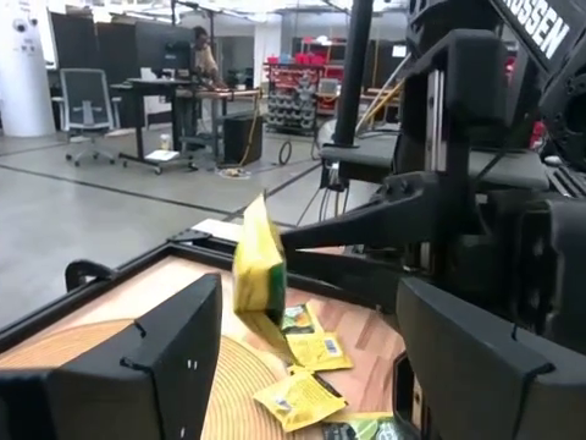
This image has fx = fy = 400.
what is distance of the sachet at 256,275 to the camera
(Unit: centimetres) 12.0 centimetres
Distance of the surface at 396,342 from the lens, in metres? 0.501 metres
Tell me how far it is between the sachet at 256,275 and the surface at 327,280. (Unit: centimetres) 6.1 centimetres
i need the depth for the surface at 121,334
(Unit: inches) 2.7 inches
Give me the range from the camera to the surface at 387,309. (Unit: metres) 0.182 metres
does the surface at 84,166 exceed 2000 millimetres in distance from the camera Yes
